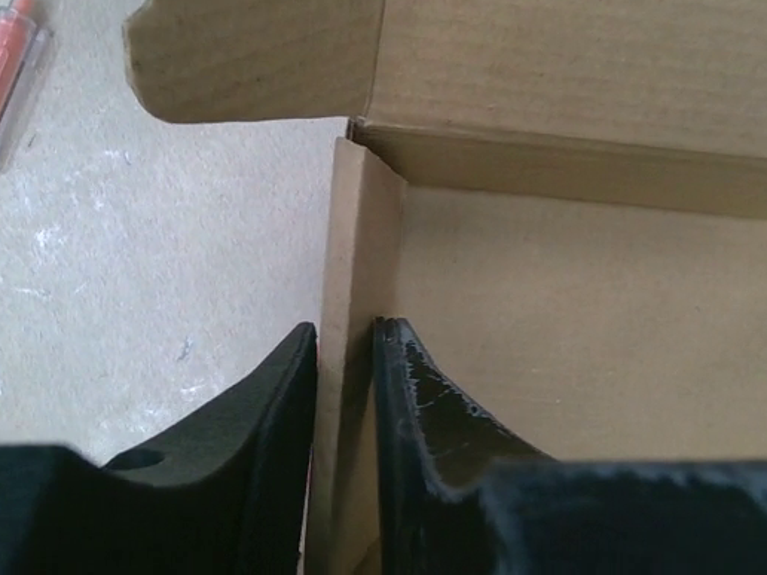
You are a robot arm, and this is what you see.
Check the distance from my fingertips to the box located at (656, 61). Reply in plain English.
From the end effector fingertips to the box it is 8.5cm.
